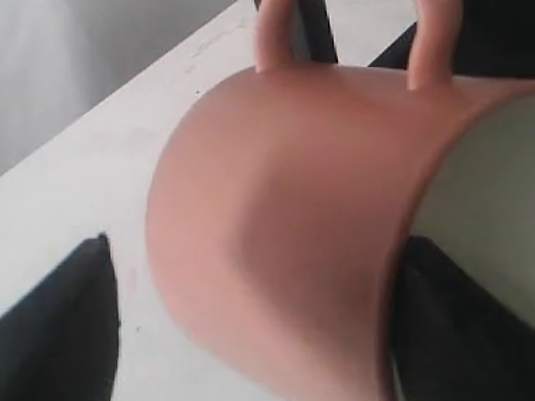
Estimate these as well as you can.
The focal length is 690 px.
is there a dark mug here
No.
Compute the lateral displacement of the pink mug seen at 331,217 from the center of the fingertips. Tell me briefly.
Looks like 1.3 cm right.
